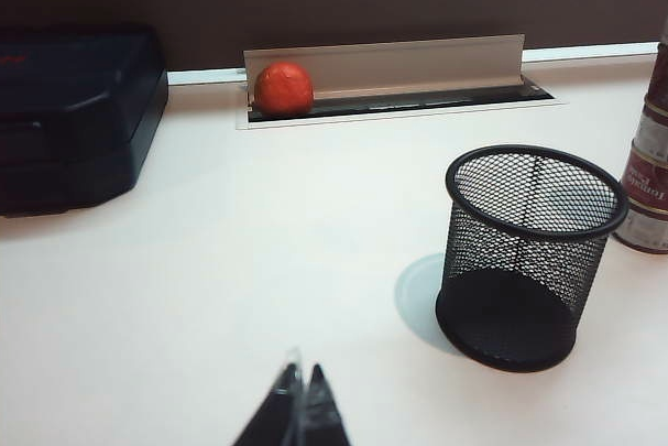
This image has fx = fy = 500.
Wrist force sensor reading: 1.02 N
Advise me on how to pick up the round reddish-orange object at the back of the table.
Grip gently around its sides.

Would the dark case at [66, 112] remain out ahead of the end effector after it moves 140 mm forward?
Yes.

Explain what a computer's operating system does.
An operating system manages a computer's hardware and lets other programs run on it.

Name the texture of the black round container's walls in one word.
Mesh

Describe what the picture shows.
A white table holds a black mesh container, a dark case, some stacked cans and a round reddish-orange object by an open flap, with dark gripper tips at the bottom.

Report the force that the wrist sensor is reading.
The wrist sensor is reading 1.02 N.

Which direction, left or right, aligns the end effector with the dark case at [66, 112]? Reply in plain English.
It's left for the dark case at [66, 112].

